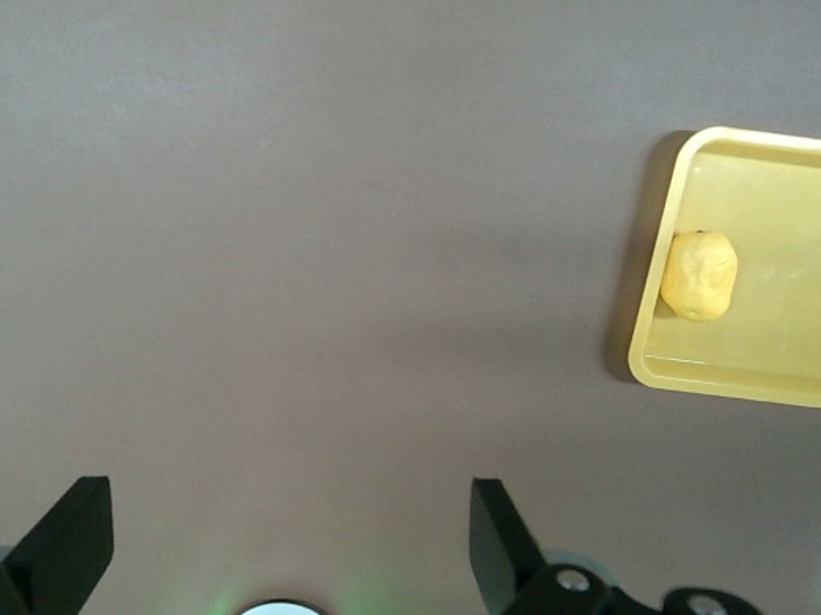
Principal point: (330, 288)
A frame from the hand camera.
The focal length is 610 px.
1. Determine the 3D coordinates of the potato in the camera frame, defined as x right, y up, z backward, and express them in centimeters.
35.3, 1.2, -58.0
